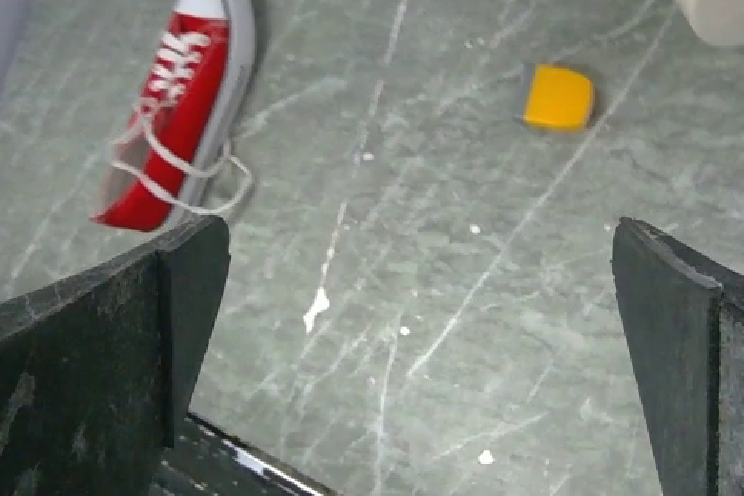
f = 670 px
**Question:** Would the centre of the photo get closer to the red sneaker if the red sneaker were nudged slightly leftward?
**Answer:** no

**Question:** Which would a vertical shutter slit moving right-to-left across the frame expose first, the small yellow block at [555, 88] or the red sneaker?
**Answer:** the small yellow block

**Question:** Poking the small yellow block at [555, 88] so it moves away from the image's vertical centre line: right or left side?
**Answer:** left

